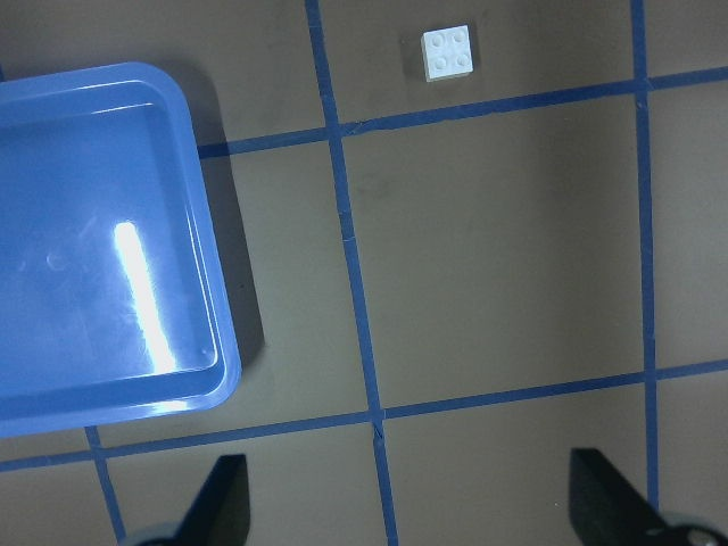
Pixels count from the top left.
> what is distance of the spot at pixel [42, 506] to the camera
I'd say 47.5 cm.
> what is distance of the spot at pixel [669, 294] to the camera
I'd say 43.9 cm.
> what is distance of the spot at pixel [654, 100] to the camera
I'd say 40.5 cm.
